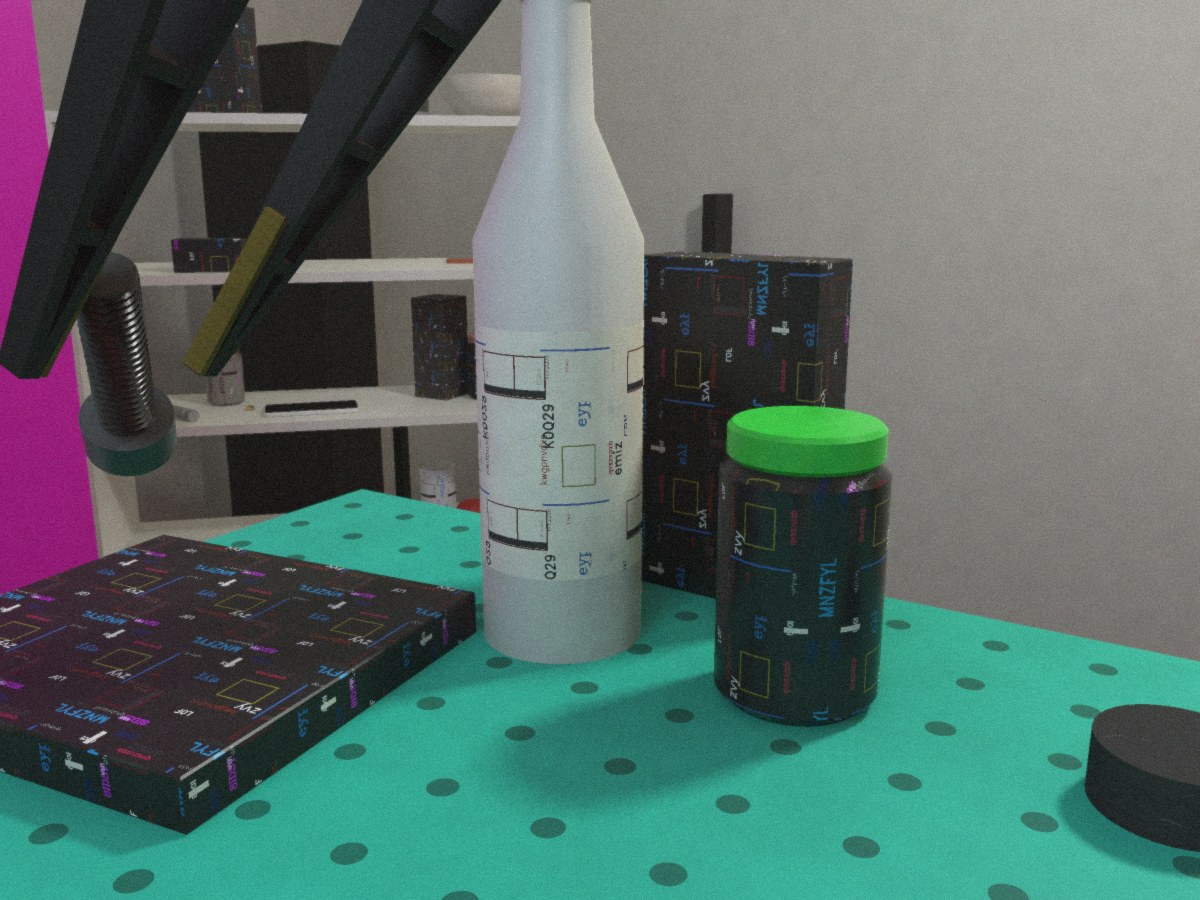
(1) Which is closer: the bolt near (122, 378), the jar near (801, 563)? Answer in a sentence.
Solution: Comparing the bolt near (122, 378) and the jar near (801, 563), the smaller distance from the camera belongs to the bolt.
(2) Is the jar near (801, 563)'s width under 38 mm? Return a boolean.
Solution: false
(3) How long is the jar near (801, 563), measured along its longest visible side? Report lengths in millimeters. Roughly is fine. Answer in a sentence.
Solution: A ruler laid along the jar near (801, 563) would read about 127 mm.
